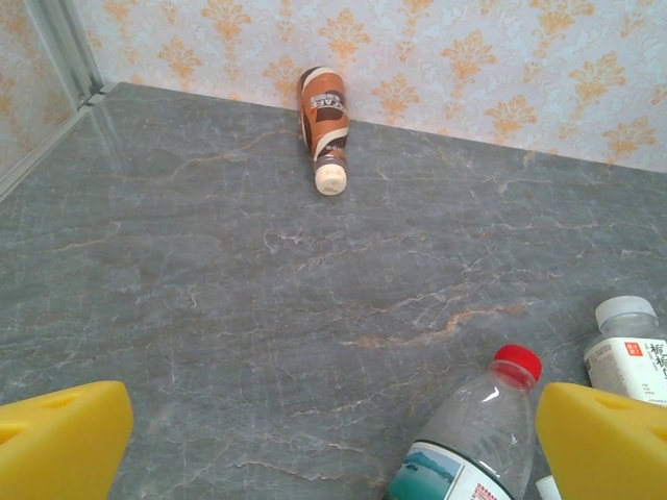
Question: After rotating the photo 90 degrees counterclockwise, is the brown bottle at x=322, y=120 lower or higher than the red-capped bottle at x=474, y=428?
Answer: lower

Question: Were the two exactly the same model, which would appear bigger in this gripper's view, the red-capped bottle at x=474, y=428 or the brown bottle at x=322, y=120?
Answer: the red-capped bottle

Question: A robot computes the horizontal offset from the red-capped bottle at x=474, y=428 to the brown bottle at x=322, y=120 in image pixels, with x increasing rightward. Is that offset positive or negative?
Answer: negative

